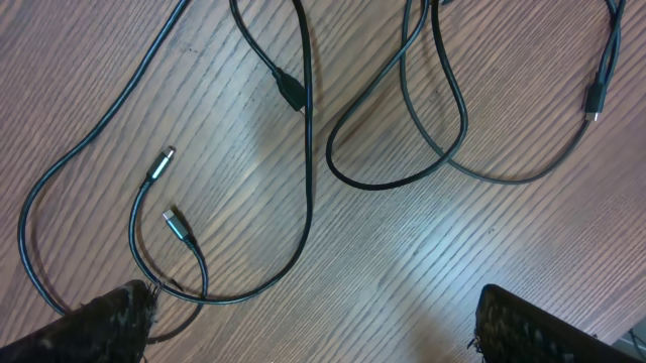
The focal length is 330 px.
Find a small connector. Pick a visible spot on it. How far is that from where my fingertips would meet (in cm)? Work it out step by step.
Where the fingertips would meet: at (319, 300), depth ≈ 9.5 cm
Small connector: at (163, 160), depth ≈ 27.3 cm
Ahead = object depth - fingertip depth = 27.3 - 9.5 = 17.8 cm
Right of the fingertips ≈ -13.1 cm
Down from the fingertips ≈ -5.1 cm
Distance = √(ahead² + right² + down²) = √(17.8² + (-13.1)² + (-5.1)²) = 22.7 cm
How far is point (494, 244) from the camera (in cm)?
31.8
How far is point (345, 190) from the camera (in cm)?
29.5
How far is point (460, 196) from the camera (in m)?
0.303
